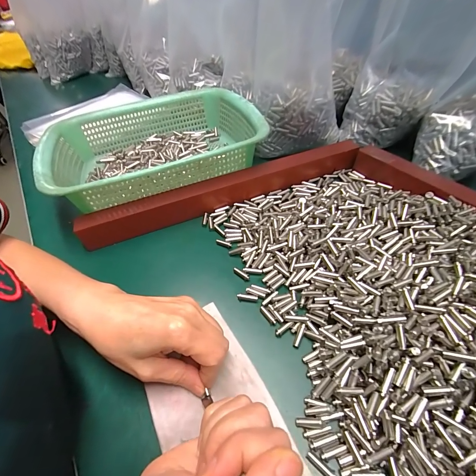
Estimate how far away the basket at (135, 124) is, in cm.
38.9
